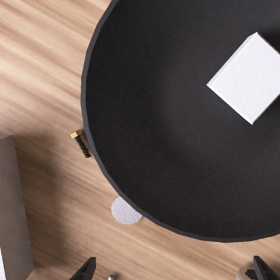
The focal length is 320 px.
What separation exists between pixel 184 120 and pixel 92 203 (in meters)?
0.09

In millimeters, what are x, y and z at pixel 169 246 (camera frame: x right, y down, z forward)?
(23, 82, 246)

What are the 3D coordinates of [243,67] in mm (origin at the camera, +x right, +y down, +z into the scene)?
(59, -42, 181)

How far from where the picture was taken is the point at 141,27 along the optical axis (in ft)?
0.66

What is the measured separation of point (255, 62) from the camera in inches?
7.08

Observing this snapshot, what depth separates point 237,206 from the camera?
214mm

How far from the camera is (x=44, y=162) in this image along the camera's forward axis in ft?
0.81

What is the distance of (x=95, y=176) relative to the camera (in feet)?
0.80

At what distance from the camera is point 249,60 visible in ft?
0.59

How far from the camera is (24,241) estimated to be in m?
0.25

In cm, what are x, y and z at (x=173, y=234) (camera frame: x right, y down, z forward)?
(2.5, 7.1, 24.3)

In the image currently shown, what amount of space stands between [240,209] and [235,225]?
0.01 meters

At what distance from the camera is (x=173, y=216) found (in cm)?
21.1

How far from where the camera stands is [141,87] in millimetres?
216

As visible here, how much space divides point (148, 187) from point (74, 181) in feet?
0.20
